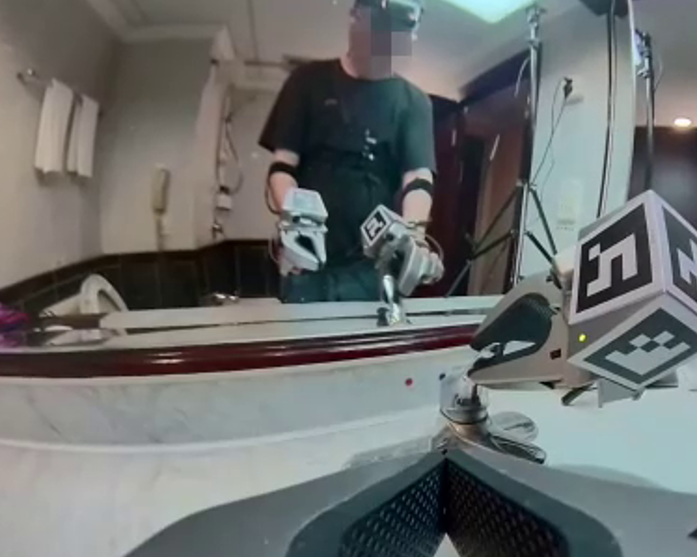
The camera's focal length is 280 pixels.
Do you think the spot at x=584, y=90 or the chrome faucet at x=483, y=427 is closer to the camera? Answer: the chrome faucet at x=483, y=427
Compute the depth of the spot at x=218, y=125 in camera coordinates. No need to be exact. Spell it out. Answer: one hundred eighty-one centimetres
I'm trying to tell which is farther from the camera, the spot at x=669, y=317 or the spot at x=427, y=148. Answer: the spot at x=427, y=148
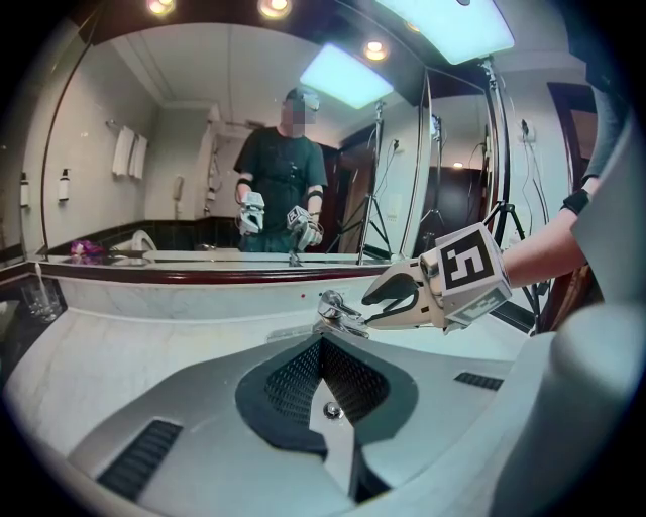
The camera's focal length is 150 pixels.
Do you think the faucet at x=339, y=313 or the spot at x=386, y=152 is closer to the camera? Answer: the faucet at x=339, y=313
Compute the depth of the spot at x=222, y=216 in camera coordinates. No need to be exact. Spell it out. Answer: one hundred seventy-nine centimetres
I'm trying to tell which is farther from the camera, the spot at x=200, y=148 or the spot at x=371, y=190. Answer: the spot at x=200, y=148
